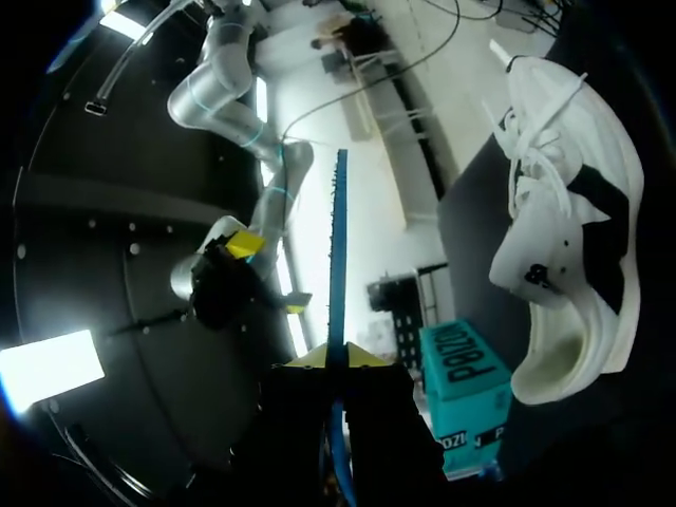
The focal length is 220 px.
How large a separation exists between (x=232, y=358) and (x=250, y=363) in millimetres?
397

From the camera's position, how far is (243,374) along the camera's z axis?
8.955 feet

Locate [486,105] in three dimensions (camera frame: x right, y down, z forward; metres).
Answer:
(1.062, -1.109, 1.050)

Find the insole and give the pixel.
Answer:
[338,255]

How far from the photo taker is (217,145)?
3042mm

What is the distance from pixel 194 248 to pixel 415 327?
9.866 feet

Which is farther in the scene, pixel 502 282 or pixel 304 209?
pixel 304 209

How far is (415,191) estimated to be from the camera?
2.900 m

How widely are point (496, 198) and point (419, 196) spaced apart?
9.299 ft

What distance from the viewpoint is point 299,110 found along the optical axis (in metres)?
3.288

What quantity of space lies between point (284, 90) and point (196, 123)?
4.289 metres

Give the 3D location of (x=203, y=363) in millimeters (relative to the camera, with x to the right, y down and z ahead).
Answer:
(-1645, 1273, 2130)

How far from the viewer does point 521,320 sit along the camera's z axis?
0.270 m

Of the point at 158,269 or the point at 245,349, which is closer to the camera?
the point at 158,269

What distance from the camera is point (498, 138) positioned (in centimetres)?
10.9

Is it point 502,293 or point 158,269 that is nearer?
point 502,293

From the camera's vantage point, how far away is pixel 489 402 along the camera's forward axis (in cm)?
28.4

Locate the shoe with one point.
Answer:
[570, 255]

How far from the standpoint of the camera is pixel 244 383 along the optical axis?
2.679 meters
